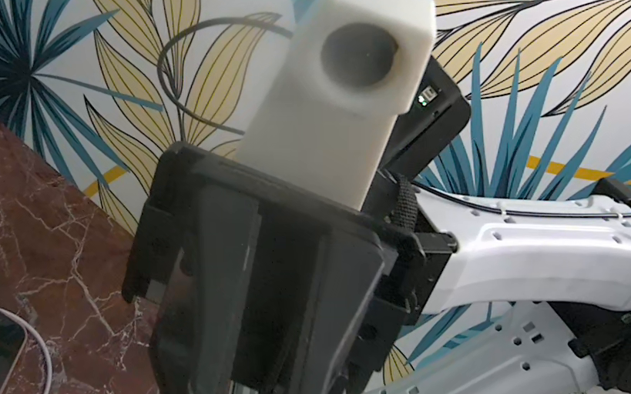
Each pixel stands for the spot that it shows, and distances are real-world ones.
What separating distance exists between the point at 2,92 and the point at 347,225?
692 millimetres

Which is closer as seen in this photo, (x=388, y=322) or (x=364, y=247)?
(x=364, y=247)

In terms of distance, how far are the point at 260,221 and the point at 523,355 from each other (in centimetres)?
35.4

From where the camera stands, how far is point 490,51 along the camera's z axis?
2.187 ft

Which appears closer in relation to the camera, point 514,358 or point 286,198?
point 286,198

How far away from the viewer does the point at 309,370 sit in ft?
0.450

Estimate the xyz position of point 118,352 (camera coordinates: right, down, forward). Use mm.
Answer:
(-212, 155, 542)

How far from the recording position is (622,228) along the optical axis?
394mm

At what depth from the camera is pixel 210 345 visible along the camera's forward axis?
0.420 feet

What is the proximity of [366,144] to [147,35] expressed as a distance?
563 mm

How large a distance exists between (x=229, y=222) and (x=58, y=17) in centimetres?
62.2

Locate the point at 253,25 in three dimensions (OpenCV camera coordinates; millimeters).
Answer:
(-81, -207, 648)

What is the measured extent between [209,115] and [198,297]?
0.584m

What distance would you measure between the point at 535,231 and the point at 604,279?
67 mm

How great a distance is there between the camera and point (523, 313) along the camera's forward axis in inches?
18.55

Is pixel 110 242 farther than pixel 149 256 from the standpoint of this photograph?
Yes

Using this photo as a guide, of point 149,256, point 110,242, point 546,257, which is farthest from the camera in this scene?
point 110,242

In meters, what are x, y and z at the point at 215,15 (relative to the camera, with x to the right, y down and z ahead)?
(-0.131, -0.221, 0.641)

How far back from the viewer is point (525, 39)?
662mm

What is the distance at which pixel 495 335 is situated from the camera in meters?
0.473

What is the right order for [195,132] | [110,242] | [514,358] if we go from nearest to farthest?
[514,358] → [110,242] → [195,132]

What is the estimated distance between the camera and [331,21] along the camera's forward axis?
0.461 feet

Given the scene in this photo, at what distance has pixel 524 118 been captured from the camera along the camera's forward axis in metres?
0.703
